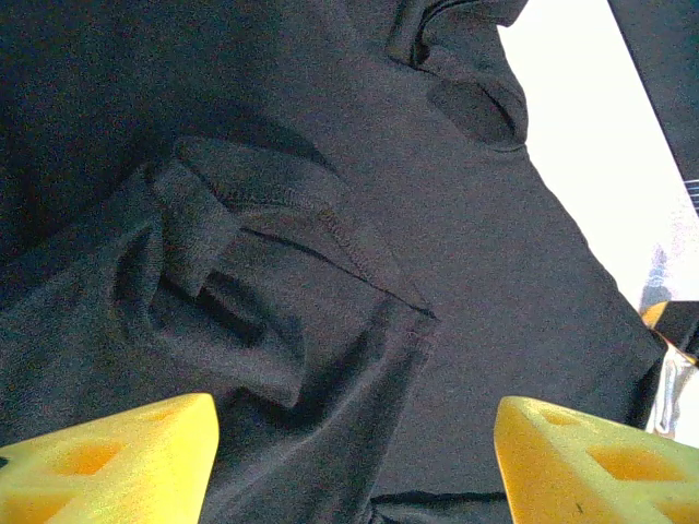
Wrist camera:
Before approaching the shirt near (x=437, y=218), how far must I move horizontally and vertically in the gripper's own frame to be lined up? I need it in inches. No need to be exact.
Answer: right: 2 inches and down: 1 inch
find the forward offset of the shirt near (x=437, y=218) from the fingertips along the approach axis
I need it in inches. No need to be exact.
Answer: 7 inches
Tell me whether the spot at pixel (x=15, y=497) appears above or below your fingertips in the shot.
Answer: below
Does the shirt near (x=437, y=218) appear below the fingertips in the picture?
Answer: no
